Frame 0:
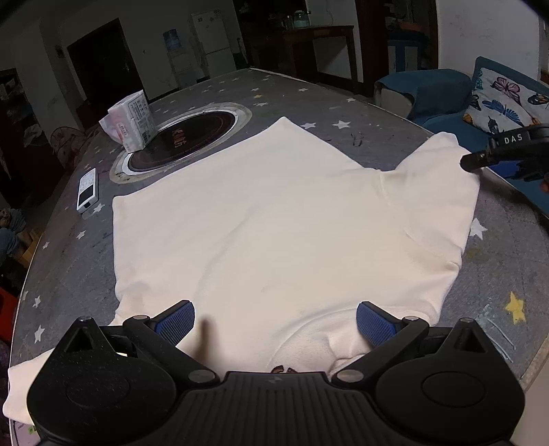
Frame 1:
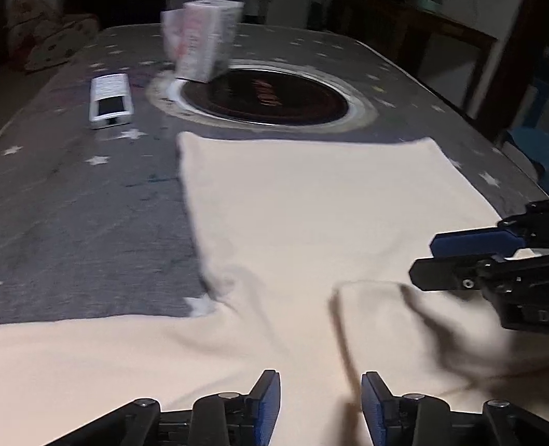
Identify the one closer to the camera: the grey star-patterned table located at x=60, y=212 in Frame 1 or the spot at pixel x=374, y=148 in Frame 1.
the grey star-patterned table located at x=60, y=212 in Frame 1
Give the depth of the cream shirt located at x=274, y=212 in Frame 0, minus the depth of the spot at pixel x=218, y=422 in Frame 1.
151 mm
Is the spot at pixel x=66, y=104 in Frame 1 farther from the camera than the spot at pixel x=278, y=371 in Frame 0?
yes
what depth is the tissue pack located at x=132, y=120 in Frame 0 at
421 mm
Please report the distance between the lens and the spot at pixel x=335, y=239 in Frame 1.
268 mm
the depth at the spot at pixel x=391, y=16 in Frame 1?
1992 mm
